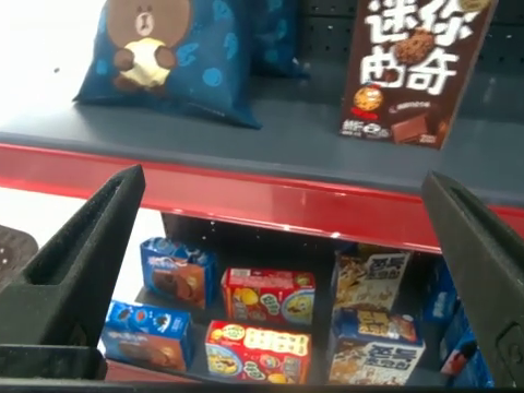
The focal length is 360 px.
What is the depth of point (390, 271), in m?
0.597
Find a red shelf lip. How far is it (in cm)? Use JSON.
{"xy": [316, 207], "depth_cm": 28.3}
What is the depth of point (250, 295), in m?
0.617
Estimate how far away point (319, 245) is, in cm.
73.5
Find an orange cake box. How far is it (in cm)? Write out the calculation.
Location: (255, 354)
Edge pixels: (205, 346), (309, 362)
Apparent span = √((309 - 205)² + (362 - 346)²) = 105 px
Real span ≈ 15.2 cm
Distance from the camera = focal length · real span / apparent span = 360 · 15.2 / 105 = 52.1 cm
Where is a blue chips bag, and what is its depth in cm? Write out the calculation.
Location: (173, 44)
Edge pixels: (96, 42), (250, 64)
Apparent span = √((250 - 96)² + (64 - 42)²) = 156 px
Real span ≈ 14.8 cm
Distance from the camera = focal length · real span / apparent span = 360 · 14.8 / 156 = 34.2 cm
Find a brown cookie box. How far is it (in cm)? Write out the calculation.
Location: (418, 36)
Edge pixels: (350, 57), (469, 75)
Apparent span = √((469 - 350)² + (75 - 57)²) = 120 px
Real span ≈ 9.1 cm
Distance from the camera = focal length · real span / apparent span = 360 · 9.1 / 120 = 27.3 cm
